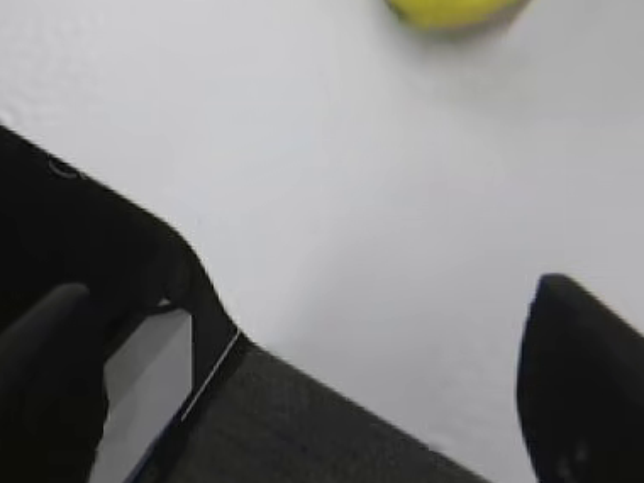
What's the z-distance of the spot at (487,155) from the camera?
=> 310 mm
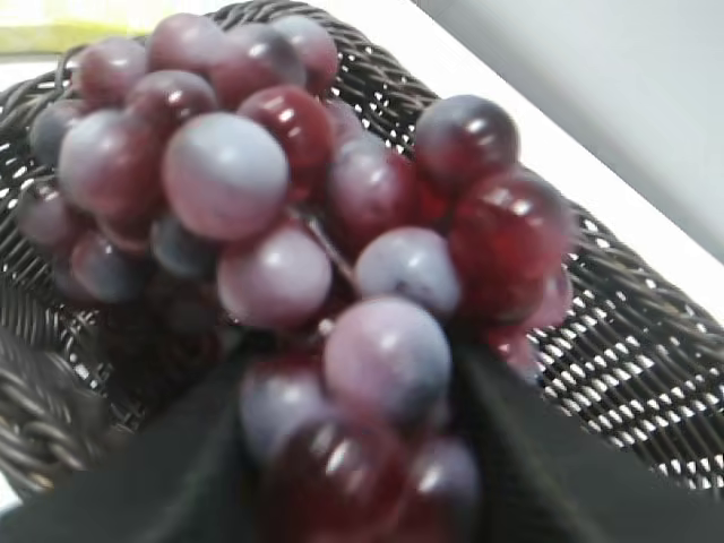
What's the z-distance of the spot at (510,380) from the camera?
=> 96 mm
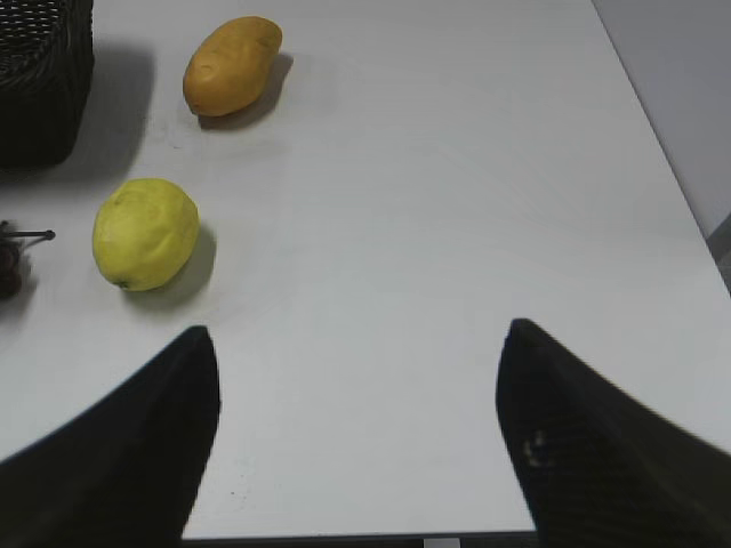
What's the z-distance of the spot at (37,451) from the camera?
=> 74 mm
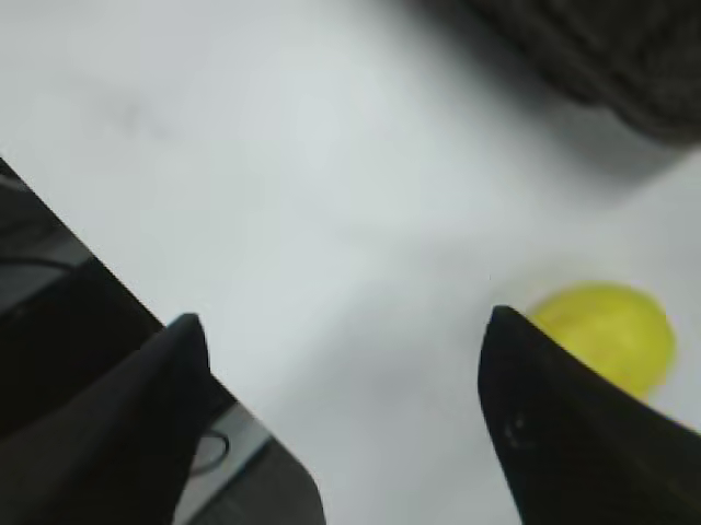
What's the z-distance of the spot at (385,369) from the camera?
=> 303 mm
